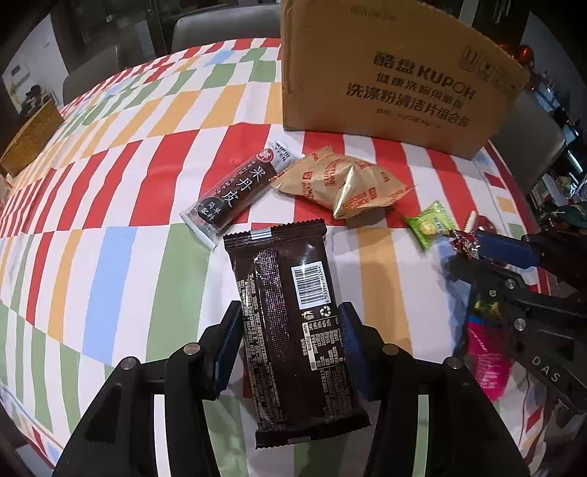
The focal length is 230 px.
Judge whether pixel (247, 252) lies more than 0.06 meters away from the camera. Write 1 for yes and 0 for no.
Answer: 1
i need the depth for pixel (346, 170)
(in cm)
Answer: Roughly 12.1 centimeters
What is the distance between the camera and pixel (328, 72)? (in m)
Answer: Roughly 0.131 meters
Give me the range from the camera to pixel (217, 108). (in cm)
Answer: Roughly 21.3 centimeters
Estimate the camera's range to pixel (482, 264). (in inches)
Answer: Roughly 3.8 inches
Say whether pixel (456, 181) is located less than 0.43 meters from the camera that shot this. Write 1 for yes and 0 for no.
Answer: 1
